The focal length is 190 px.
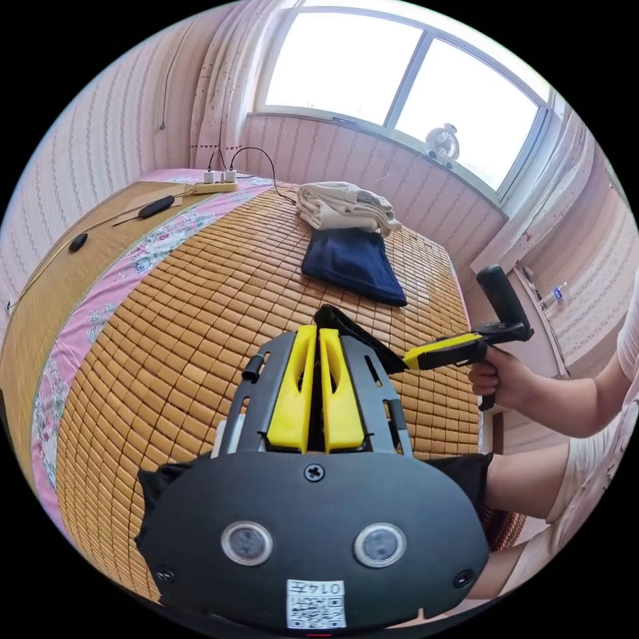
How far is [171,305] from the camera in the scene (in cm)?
30.2

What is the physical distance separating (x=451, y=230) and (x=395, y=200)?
50.7 centimetres

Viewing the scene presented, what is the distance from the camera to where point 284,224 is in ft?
1.754

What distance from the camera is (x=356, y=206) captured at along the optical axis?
41.5 cm

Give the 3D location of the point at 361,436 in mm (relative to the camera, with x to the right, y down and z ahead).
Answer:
(15, 41, 62)

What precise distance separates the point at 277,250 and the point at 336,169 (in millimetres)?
1130

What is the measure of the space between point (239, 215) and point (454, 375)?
77.6 centimetres

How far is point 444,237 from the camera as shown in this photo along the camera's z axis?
1223 millimetres

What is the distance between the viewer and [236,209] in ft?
1.772

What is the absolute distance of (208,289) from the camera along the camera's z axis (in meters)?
0.342

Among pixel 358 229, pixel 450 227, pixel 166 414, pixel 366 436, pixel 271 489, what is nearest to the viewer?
pixel 271 489

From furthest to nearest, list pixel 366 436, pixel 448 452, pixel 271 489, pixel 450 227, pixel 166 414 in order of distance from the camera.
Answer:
pixel 450 227 → pixel 448 452 → pixel 166 414 → pixel 366 436 → pixel 271 489

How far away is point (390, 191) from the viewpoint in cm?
109.4

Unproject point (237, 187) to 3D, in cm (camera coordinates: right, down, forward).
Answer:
(-36.3, -60.5, 63.3)

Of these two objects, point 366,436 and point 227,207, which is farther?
point 227,207

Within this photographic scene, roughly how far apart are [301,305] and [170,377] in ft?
0.905

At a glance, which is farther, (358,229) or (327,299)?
(358,229)

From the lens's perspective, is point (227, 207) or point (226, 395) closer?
point (226, 395)

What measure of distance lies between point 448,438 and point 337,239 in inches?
20.40

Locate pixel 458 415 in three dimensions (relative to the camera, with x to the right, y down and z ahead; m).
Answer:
(0.303, 0.195, 0.321)

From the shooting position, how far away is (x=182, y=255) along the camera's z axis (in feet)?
1.232

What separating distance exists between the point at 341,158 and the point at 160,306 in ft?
4.593

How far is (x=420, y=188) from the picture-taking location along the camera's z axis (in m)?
1.002
